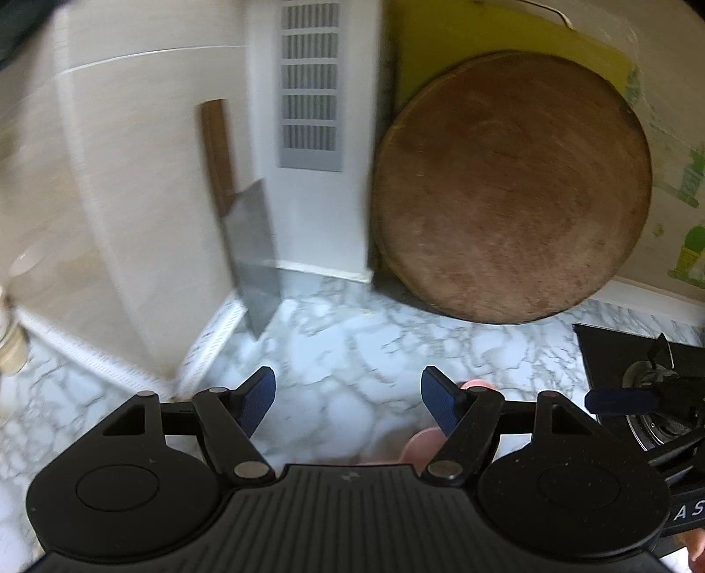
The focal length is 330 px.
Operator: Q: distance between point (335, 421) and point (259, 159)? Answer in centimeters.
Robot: 32.3
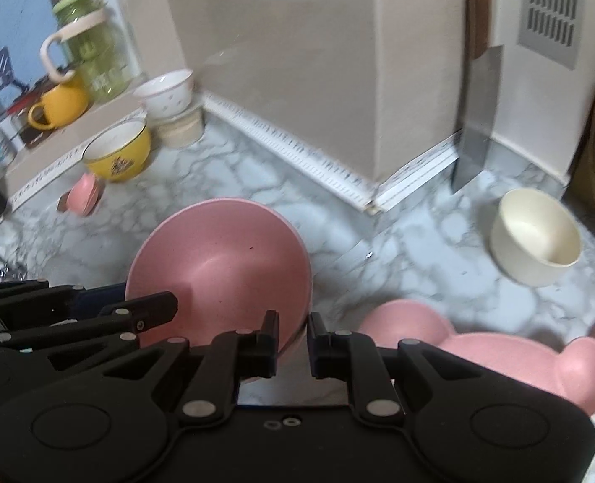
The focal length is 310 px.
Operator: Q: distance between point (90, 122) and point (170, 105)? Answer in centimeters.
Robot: 18.8
